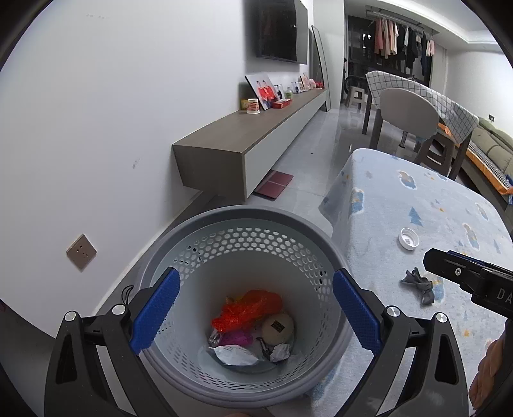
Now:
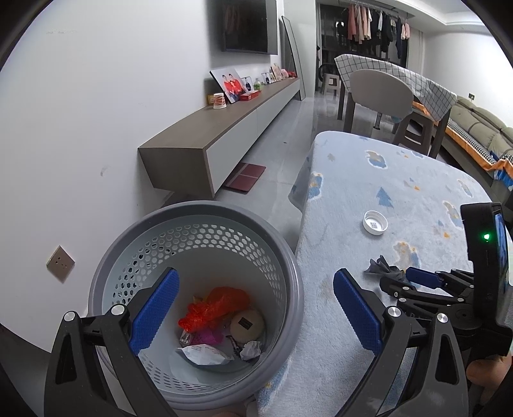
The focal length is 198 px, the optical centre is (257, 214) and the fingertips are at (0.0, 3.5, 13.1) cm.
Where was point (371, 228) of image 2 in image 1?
[406, 244]
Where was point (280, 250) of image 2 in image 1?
[337, 257]
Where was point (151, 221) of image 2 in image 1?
[202, 222]
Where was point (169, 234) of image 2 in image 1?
[219, 235]
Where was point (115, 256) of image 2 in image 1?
[162, 254]
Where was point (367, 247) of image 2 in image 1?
[403, 259]
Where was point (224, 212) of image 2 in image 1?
[278, 217]
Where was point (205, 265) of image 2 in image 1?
[247, 267]
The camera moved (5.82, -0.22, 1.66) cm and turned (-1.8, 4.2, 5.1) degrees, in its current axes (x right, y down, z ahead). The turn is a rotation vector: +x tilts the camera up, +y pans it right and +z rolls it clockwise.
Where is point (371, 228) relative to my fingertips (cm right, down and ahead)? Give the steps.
Match in image 1: (406, 244)
Lens distortion: too large to triangulate
Estimated depth: about 24.4 cm
Right of the camera: about 16.1 cm
Down from the camera: about 2.0 cm
Offset = (right, down, depth) - fingertips = (16.1, 2.0, 24.4) - (0.0, 3.5, 13.1) = (16.1, -1.5, 11.3) cm
Between the fingers? no
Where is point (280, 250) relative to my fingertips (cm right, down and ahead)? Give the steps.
Match in image 1: (337, 257)
Lens distortion: too large to triangulate
Estimated depth: about 21.1 cm
Right of the camera: about 2.6 cm
Down from the camera: about 3.9 cm
Offset = (right, down, depth) - fingertips = (2.6, 3.9, 21.1) - (0.0, 3.5, 13.1) = (2.6, 0.4, 8.0) cm
Between the fingers? no
